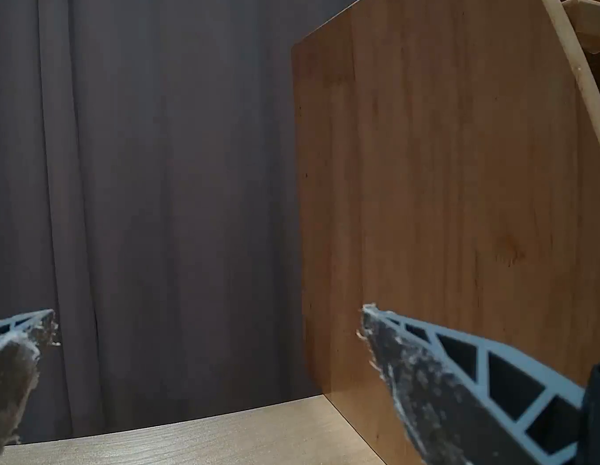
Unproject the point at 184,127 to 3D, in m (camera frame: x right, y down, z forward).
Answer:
(-0.253, -0.238, 0.938)

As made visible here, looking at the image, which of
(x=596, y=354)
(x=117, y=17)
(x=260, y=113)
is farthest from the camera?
(x=260, y=113)

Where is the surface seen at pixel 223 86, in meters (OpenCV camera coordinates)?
(-0.167, -0.338, 0.962)

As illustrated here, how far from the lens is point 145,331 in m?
0.953

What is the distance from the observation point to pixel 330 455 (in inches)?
15.09

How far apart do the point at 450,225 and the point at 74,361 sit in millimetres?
889

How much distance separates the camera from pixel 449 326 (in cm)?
29.3

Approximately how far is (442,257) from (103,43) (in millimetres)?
860

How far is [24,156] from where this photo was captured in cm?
78.4

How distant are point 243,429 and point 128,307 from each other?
607mm

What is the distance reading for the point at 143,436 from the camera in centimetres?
39.7

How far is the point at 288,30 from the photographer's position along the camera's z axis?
101.4cm

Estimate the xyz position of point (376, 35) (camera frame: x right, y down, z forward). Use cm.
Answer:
(6.2, -15.1, 32.7)

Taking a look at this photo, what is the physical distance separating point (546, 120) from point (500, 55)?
46mm

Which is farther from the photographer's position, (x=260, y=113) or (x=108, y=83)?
(x=260, y=113)

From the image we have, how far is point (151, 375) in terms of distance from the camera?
0.970m

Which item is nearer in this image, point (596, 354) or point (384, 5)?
point (596, 354)

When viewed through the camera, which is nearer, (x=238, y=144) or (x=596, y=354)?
(x=596, y=354)

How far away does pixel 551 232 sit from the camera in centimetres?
21.8

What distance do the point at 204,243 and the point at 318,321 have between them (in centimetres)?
56.1

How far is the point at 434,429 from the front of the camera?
0.282 ft

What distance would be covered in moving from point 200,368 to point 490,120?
0.925 meters

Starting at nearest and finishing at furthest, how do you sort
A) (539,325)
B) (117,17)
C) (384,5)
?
(539,325), (384,5), (117,17)
